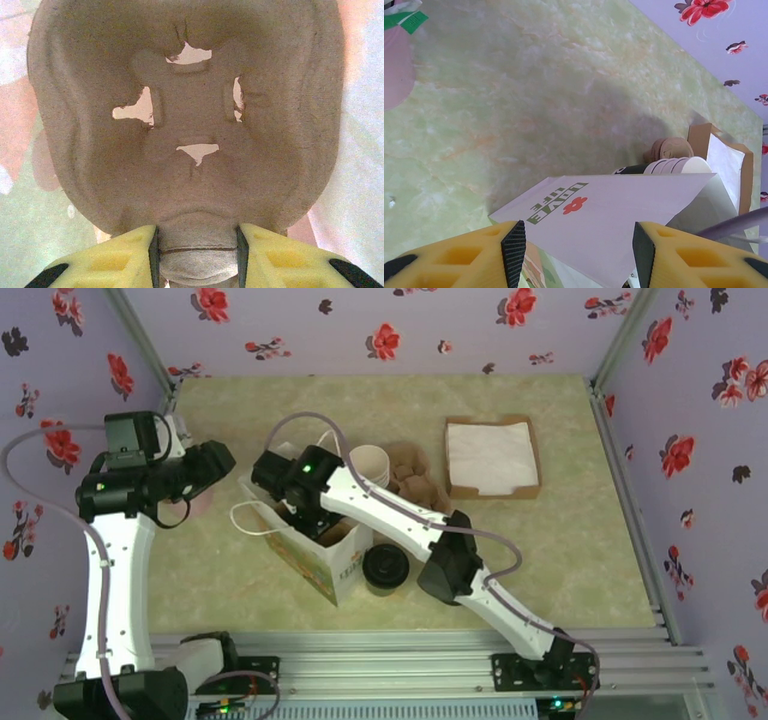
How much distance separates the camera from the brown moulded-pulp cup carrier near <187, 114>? 11.4 cm
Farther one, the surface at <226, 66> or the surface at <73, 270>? the surface at <226, 66>
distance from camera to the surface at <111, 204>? 9.4 cm
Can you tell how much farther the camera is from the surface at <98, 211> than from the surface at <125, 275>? 3.3 cm
